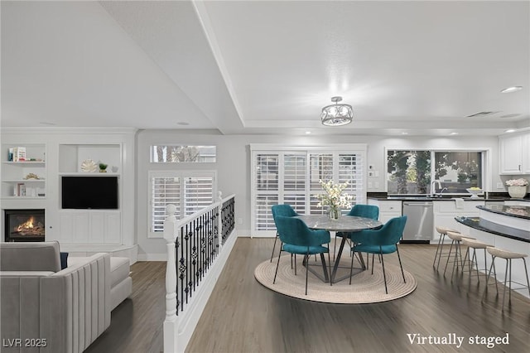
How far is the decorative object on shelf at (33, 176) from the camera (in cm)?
535.9
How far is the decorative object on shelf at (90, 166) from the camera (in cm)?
535.2
